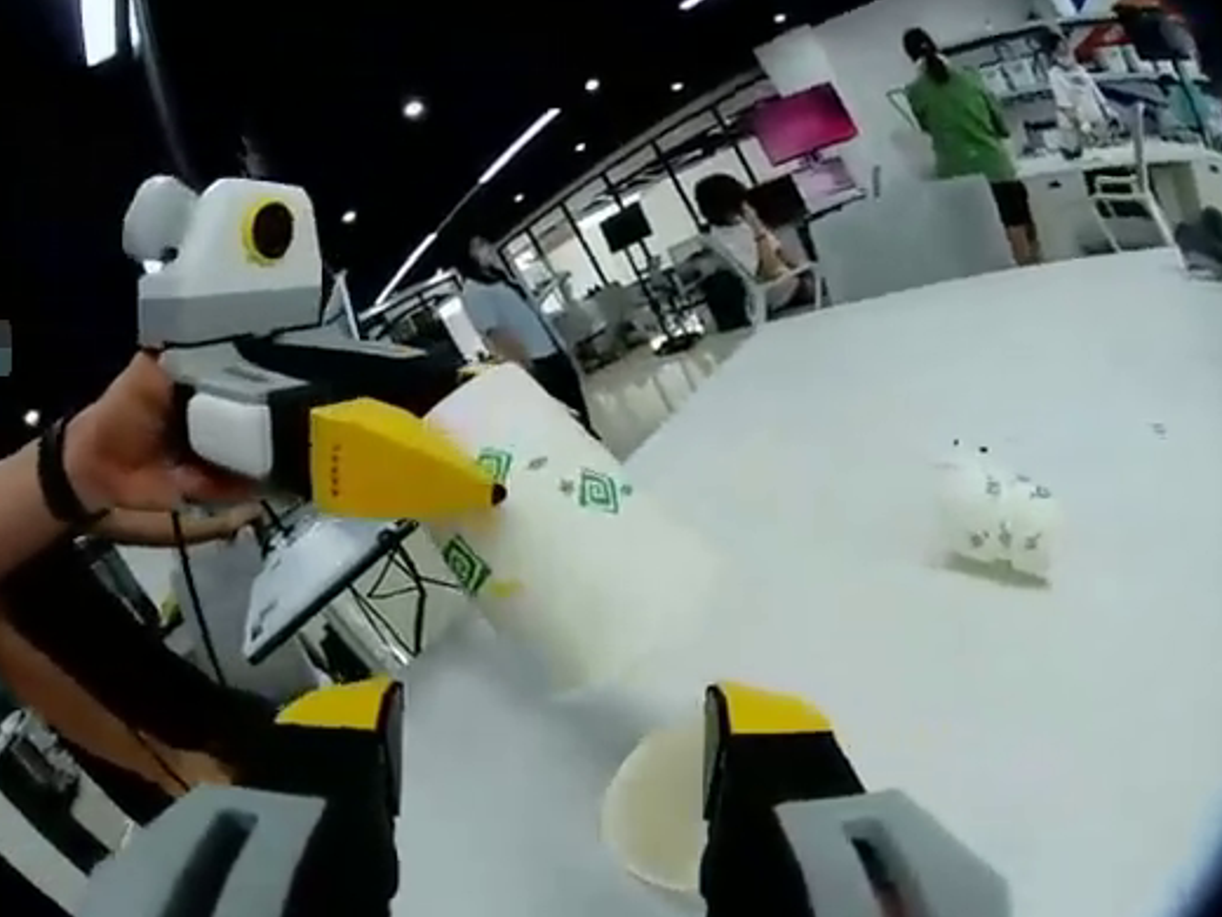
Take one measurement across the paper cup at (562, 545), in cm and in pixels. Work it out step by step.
Actual size: about 8.2 cm
Endpoints: (430, 413), (659, 643)
Size in pixels = sqrt((659 - 430)^2 + (643 - 413)^2) = 325 px
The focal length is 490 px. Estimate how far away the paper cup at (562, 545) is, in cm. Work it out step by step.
Depth = focal length * actual size / size in pixels = 490 * 8.2 / 325 = 12.4 cm
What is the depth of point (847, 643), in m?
0.262
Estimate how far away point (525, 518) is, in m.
0.117
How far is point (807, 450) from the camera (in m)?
0.499
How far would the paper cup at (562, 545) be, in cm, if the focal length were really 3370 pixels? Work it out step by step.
Depth = focal length * actual size / size in pixels = 3370 * 8.2 / 325 = 85.0 cm
